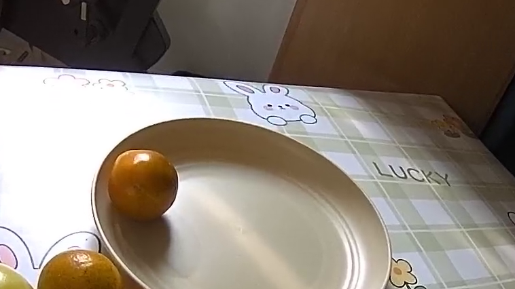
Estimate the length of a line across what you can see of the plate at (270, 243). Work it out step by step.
Physical span ≈ 18.5 cm
Edges: (95, 180), (386, 277)
Apparent span = √((386 - 95)² + (277 - 180)²) = 307 px
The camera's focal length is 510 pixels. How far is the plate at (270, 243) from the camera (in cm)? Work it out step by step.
Distance from the camera = focal length × physical span / apparent span = 510 × 18.5 / 307 = 30.7 cm
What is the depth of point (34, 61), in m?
1.192
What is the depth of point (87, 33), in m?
0.975
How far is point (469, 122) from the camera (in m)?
0.652
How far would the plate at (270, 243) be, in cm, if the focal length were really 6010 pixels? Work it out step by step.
Distance from the camera = focal length × physical span / apparent span = 6010 × 18.5 / 307 = 362.2 cm
